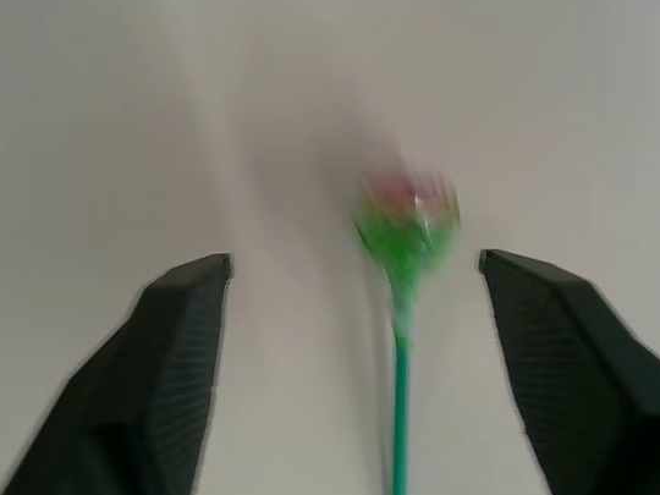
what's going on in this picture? a blurry close-up of a green-stemmed, flower-like object with a pinkish top against a pale surface, with two dark gripper fingers at the sides.
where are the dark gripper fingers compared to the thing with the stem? there's one on each side of it, left and right.
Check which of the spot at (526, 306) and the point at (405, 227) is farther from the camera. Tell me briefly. The point at (405, 227) is the farther one.
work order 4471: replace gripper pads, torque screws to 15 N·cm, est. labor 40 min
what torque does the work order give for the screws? 15 N·cm
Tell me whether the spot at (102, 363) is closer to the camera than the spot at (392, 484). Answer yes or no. yes
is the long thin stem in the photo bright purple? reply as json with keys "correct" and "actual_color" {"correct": false, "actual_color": "green"}
